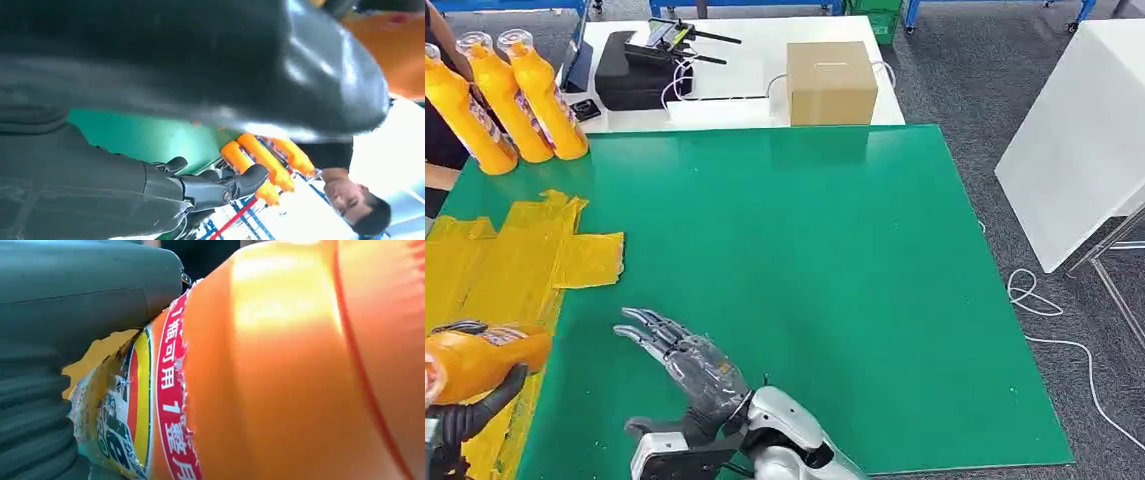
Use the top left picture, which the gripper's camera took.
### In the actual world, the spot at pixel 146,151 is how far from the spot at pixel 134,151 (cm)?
4 cm

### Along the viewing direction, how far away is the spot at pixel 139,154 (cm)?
50 cm

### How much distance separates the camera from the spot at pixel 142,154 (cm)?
51 cm

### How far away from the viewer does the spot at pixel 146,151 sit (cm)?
51 cm

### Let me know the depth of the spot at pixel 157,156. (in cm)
56 cm

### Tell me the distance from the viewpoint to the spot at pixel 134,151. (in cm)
48 cm

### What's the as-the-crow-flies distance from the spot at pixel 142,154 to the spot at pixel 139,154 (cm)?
1 cm

